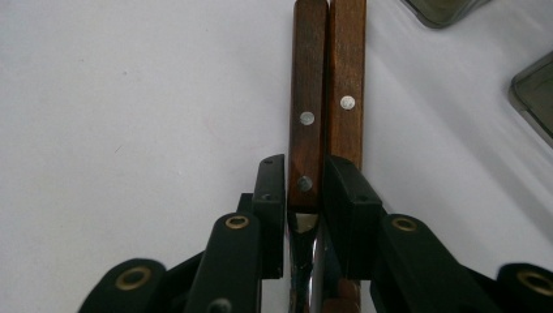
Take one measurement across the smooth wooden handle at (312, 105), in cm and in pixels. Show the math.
Real size: about 1.3 cm
Endpoints: (291, 105), (324, 106)
Size in the image = sqrt((324 - 291)^2 + (106 - 105)^2) = 33 px
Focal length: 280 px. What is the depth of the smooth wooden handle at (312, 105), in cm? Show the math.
Distance from the camera = focal length * real size / size in the image = 280 * 1.3 / 33 = 11.0 cm
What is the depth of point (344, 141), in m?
0.108
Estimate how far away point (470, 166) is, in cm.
11.7
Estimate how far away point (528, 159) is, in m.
0.118
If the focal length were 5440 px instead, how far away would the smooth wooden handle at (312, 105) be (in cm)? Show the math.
Distance from the camera = focal length * real size / size in the image = 5440 * 1.3 / 33 = 214.3 cm
